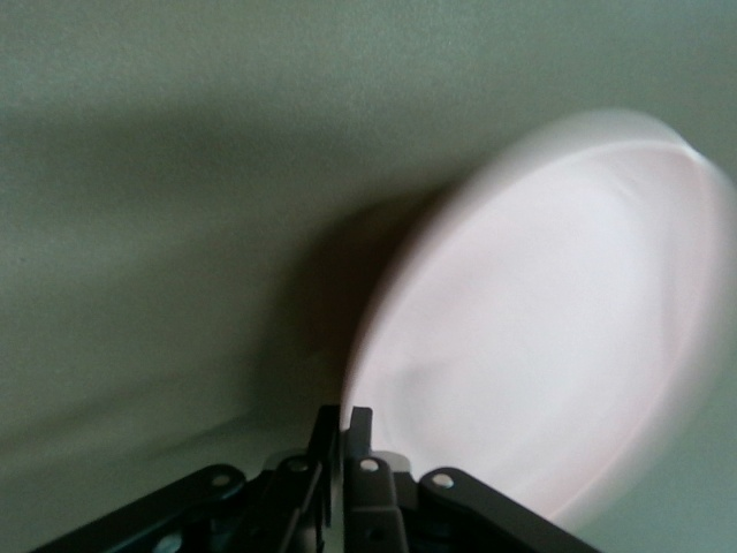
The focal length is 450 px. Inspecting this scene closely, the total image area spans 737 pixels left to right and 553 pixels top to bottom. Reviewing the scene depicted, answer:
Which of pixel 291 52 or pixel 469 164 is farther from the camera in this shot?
pixel 469 164

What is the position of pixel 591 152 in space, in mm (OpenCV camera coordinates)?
(86, -50, 173)

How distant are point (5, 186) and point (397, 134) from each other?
11.3cm

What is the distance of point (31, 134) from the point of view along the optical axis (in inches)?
4.31

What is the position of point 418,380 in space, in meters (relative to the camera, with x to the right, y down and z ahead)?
(0.018, 0.038, 0.170)

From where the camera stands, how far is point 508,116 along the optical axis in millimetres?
176

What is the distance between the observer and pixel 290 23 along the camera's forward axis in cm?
13.1

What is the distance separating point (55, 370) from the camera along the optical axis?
0.405 feet

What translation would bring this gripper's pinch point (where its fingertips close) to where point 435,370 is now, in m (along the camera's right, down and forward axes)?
(0.035, -0.028, 0.008)

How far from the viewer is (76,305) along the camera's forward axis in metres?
0.122

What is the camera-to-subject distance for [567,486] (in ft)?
0.748

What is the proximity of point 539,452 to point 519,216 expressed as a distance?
0.118 metres

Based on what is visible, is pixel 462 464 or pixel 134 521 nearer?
pixel 134 521

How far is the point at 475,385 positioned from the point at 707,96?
0.197m

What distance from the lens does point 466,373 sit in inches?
7.04

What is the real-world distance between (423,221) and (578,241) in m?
0.067

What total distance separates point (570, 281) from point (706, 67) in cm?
14.3

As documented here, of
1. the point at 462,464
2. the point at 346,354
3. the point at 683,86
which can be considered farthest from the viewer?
the point at 683,86

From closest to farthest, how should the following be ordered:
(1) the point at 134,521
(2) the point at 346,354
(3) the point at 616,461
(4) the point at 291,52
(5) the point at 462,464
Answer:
1. (1) the point at 134,521
2. (4) the point at 291,52
3. (2) the point at 346,354
4. (5) the point at 462,464
5. (3) the point at 616,461

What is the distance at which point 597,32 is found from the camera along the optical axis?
0.186 meters

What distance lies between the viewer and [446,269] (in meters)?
0.160

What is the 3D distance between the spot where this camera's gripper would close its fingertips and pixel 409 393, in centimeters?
3.2

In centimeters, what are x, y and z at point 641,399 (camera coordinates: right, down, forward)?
(14.6, 6.4, 23.9)

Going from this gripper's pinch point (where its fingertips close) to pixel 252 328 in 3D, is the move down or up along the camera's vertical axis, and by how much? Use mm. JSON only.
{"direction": "up", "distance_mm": 47}

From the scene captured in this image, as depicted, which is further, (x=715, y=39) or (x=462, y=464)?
(x=715, y=39)

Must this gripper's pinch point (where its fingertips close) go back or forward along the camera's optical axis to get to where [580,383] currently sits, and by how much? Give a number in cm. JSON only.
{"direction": "forward", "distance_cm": 4.6}

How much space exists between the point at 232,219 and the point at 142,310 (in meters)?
0.037
